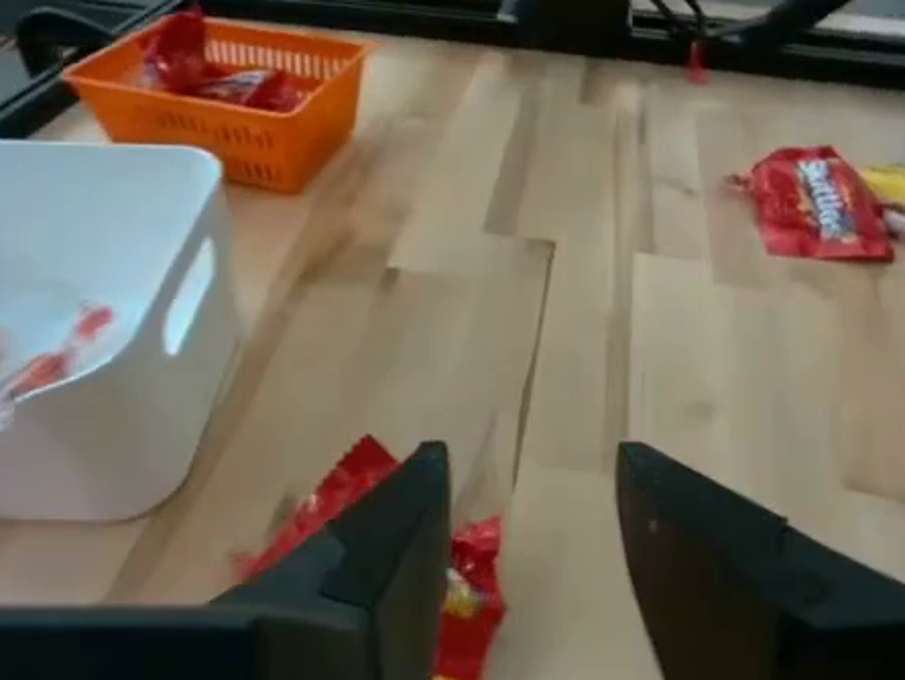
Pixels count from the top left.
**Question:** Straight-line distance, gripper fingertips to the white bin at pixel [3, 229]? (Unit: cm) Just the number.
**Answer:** 30.5

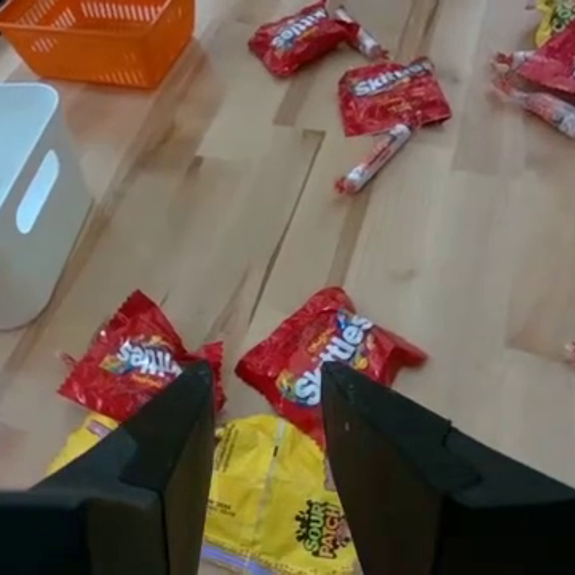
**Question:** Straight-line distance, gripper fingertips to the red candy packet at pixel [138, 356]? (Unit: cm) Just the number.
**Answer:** 17.7

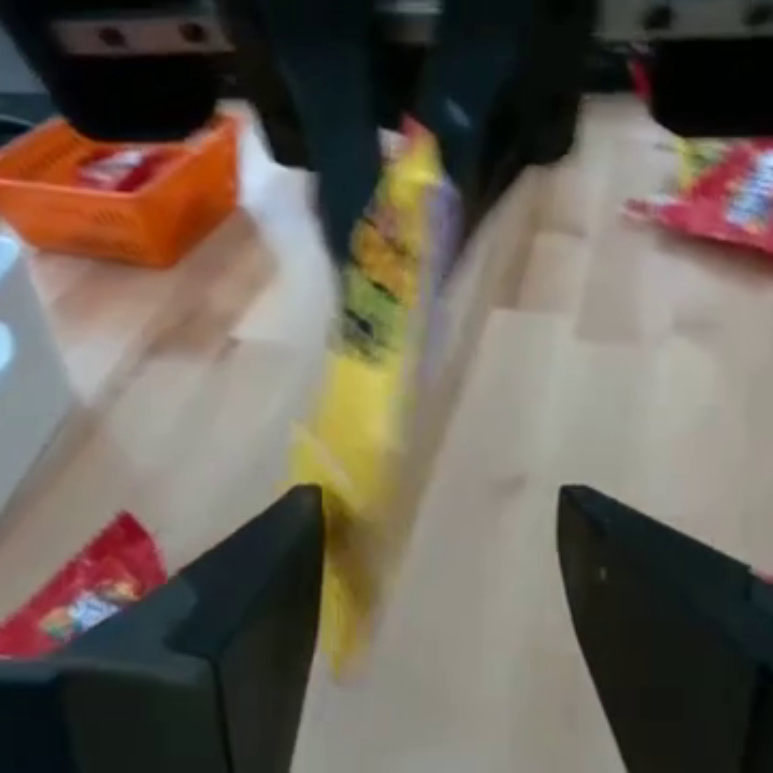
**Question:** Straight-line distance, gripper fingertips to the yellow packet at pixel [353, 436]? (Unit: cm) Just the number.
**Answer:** 2.0

